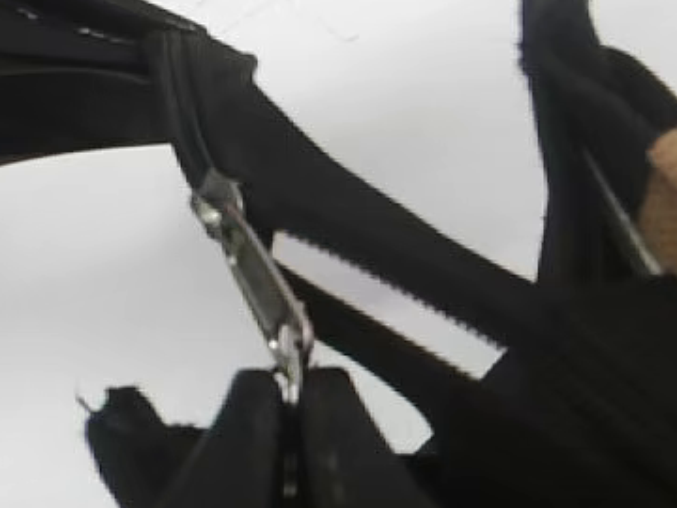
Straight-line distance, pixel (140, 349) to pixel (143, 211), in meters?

0.060 m

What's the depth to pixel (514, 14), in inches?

About 14.2 in from the camera.

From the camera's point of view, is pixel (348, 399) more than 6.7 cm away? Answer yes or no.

Yes.

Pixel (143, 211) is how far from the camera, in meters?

That's 0.377 m.

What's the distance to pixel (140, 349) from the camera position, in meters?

Pixel (140, 349) sits about 0.350 m away.

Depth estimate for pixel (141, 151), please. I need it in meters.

Somewhere near 0.391 m.

